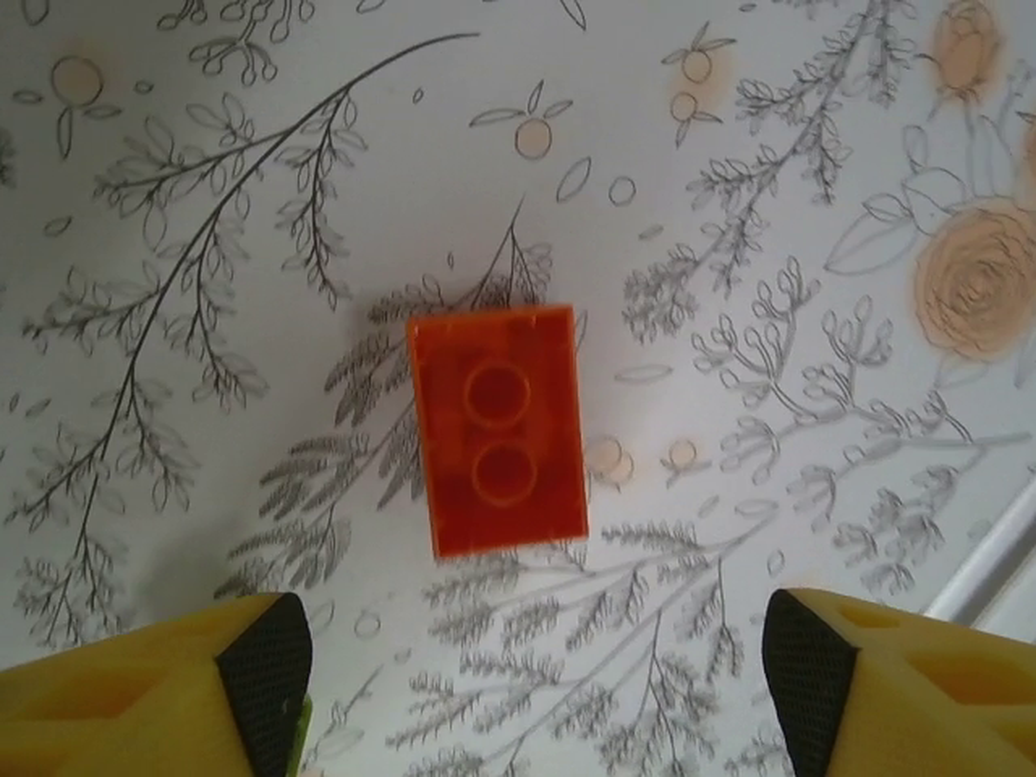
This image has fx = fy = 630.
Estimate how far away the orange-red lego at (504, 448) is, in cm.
12.5
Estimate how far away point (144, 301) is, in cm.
12.9
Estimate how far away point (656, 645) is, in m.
0.163
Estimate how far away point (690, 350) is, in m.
0.150
